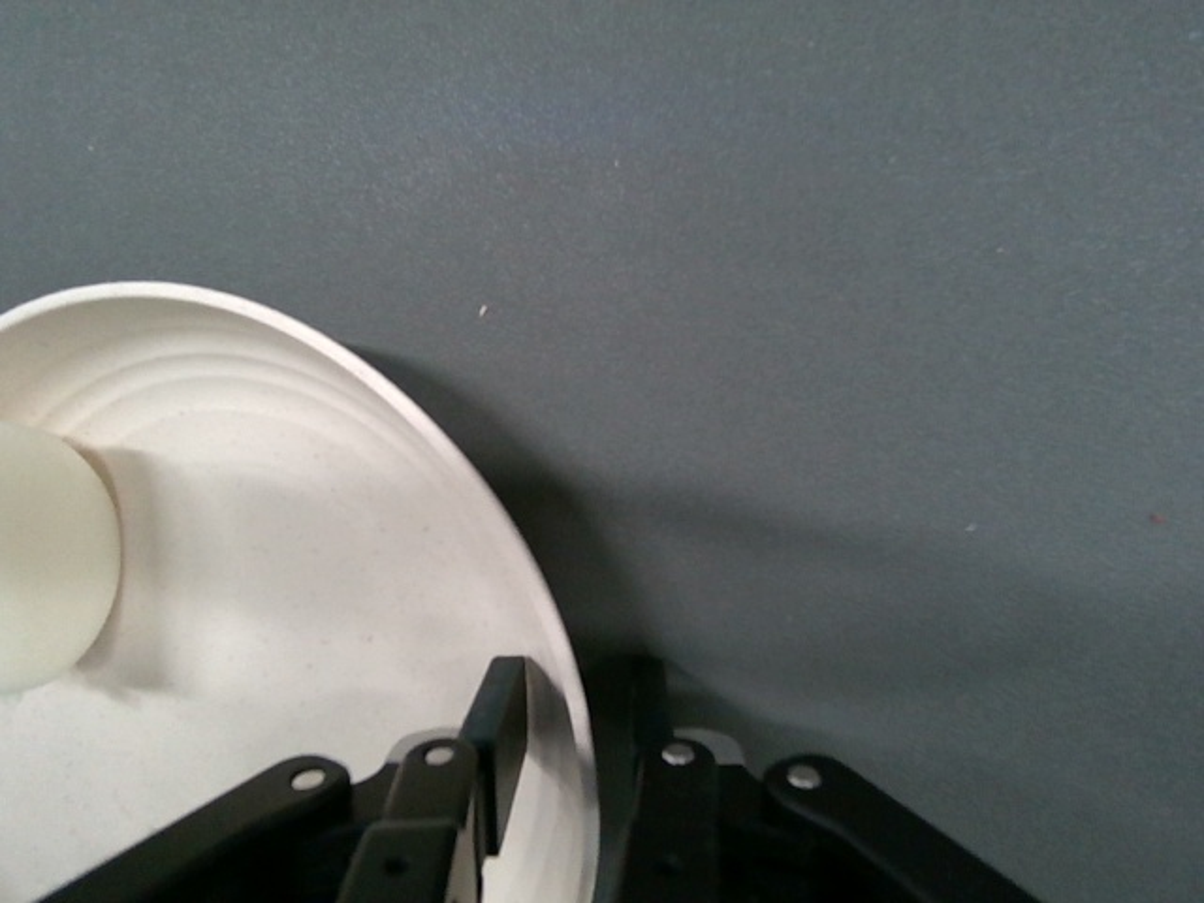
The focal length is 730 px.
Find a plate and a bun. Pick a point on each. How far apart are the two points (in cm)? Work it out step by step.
Plate: pixel (285, 510), depth ≈ 16.8 cm
Bun: pixel (47, 554), depth ≈ 16.5 cm
Gap in the image plane ≈ 5.4 cm
Depth gap = 16.8 - 16.5 = 0.3 cm
Total distance = √(gap in the image plane² + depth gap²) = √(5.4² + 0.3²) = 5.4 cm
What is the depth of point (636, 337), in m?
0.154
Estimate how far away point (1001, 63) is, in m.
0.132
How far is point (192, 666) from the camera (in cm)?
18.1
